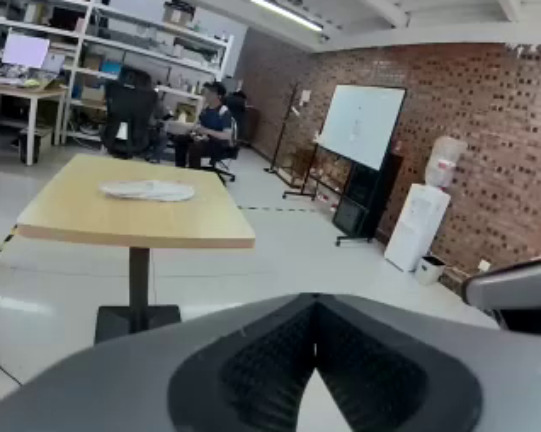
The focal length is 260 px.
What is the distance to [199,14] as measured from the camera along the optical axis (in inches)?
203.77

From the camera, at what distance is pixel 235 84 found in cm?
752.0

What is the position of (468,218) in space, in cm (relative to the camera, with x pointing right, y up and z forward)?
(182.7, -8.6, 197.7)

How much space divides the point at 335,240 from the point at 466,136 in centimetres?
171.8

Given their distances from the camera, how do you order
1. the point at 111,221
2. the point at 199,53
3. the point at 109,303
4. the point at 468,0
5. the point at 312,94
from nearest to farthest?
the point at 111,221
the point at 109,303
the point at 468,0
the point at 199,53
the point at 312,94

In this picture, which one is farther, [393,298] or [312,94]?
[312,94]

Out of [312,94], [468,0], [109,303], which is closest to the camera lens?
[109,303]

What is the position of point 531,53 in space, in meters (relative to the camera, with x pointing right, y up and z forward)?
(2.296, 1.365, 1.261)

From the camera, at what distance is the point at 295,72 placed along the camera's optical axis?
4807 millimetres

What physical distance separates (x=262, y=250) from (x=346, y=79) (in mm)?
2996

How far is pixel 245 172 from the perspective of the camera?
4.19 metres

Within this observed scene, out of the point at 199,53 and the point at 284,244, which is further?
the point at 199,53

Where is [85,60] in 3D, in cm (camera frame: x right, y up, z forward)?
(-256.7, 194.2, 272.6)

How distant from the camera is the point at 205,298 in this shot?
151.2 centimetres

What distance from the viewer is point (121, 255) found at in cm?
160.7

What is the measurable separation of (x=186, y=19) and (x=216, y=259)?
10.641 feet

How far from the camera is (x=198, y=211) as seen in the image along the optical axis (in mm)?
815

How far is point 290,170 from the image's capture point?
4479mm

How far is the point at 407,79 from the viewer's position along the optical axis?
8.242ft

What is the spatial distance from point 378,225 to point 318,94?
8.396ft

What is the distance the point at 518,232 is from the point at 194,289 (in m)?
2.50

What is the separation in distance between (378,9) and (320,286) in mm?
3168

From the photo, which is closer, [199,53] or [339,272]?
[339,272]
